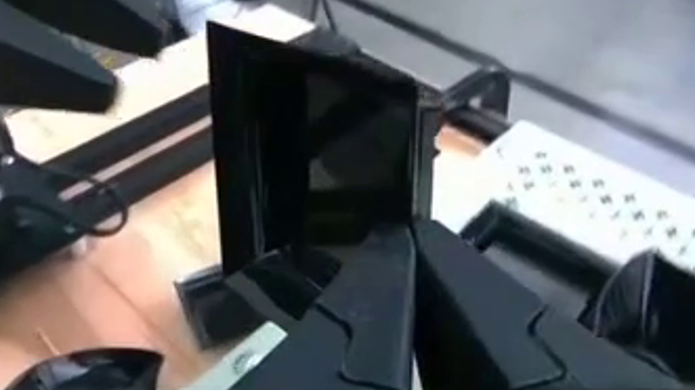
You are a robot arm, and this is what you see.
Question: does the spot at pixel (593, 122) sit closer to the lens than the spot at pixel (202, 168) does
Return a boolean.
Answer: False

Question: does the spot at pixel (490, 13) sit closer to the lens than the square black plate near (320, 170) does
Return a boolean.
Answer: False

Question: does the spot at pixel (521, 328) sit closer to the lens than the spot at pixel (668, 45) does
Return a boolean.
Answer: True

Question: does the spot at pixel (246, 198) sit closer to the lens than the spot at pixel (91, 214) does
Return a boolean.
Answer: True

